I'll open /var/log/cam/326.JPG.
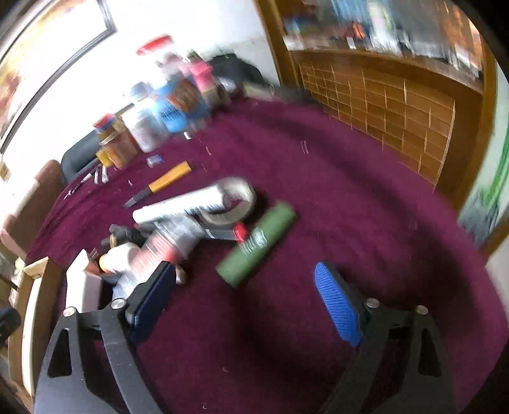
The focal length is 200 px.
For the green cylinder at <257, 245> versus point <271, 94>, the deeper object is point <271, 94>.
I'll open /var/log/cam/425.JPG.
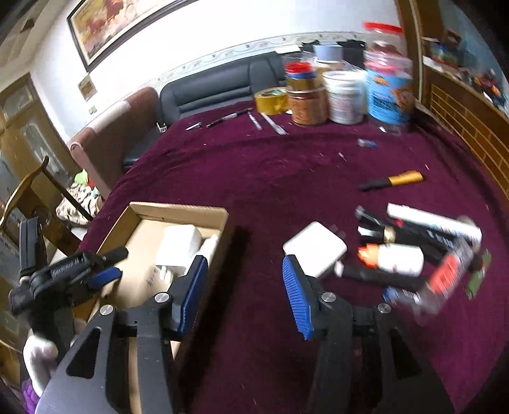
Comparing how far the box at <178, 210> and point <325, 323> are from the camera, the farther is the box at <178, 210>.
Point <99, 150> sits one hundred centimetres from the camera.
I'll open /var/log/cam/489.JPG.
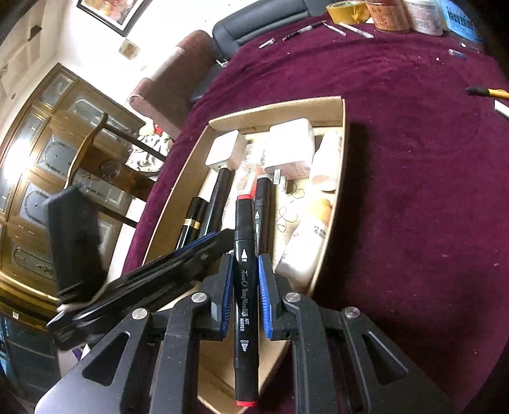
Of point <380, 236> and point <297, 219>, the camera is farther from point <297, 219>.
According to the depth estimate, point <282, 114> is twenty centimetres from the camera.
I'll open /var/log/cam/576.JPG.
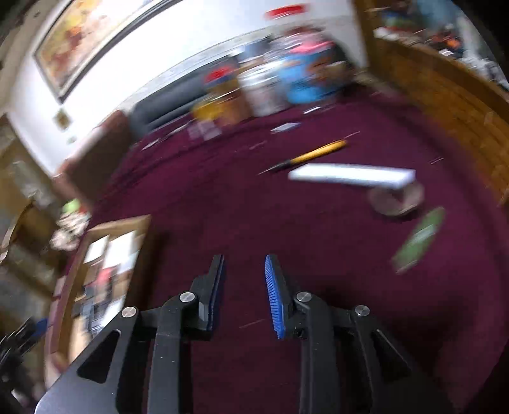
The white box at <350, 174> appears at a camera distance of twenty-one centimetres.
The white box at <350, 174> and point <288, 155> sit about ten centimetres from each other.
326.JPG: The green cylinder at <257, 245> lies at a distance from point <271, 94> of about forty-three centimetres.
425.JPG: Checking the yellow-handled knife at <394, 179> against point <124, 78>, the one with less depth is the yellow-handled knife at <394, 179>.
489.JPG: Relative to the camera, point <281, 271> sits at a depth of thirteen centimetres.
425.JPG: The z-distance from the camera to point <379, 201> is twenty-one centimetres.
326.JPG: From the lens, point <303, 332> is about eleven centimetres away.
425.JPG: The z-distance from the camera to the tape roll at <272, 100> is forty-four centimetres.
